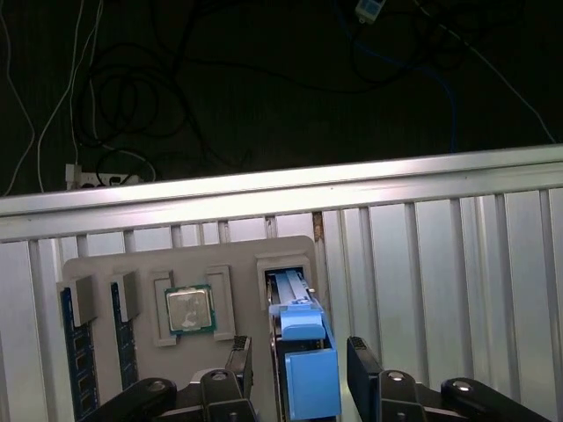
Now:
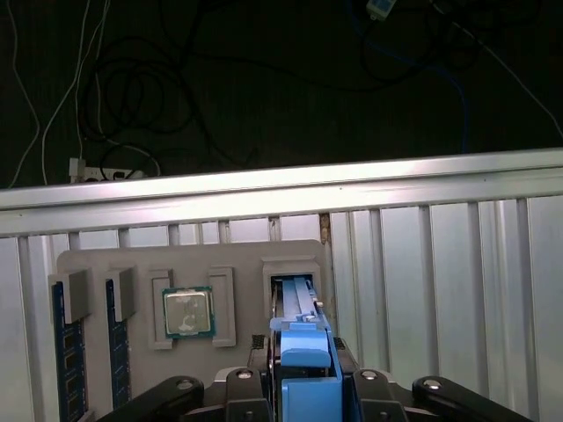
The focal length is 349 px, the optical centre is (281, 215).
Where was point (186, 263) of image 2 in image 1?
[187, 262]
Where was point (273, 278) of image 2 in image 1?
[266, 272]
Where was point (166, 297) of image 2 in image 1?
[168, 296]
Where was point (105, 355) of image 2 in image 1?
[112, 351]
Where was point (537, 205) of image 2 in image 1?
[514, 200]
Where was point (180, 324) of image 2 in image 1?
[183, 321]
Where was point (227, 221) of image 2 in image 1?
[226, 221]
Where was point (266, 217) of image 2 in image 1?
[262, 217]
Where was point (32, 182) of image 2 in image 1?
[29, 189]
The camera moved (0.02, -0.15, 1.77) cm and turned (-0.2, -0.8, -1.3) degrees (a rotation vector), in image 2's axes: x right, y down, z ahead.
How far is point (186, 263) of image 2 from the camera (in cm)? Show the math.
Same point in image 1: (187, 262)
Lens distortion: small
Without the rotation = (187, 262) rotated by (0.2, 0.8, 1.3) degrees = (191, 259)
Disparity in x = 191 - 186 = 5 px, too small to triangulate
Estimated depth ≈ 26.6 cm
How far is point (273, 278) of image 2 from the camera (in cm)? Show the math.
Same point in image 1: (266, 272)
Lens distortion: small
Without the rotation = (266, 272) rotated by (0.2, 0.8, 1.3) degrees = (270, 270)
Disparity in y = 270 - 278 = -8 px, too small to triangulate
Estimated depth ≈ 23.5 cm
